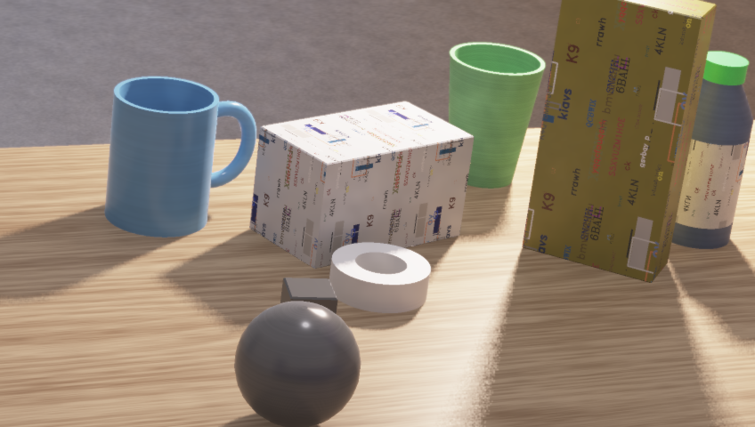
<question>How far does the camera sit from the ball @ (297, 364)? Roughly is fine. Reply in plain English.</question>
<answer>I'd estimate 4ft.</answer>
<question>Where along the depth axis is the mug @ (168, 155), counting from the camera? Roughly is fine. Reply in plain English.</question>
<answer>It's roughly 4ft from the lens.</answer>
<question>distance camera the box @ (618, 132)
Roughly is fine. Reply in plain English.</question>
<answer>Around 4ft.</answer>
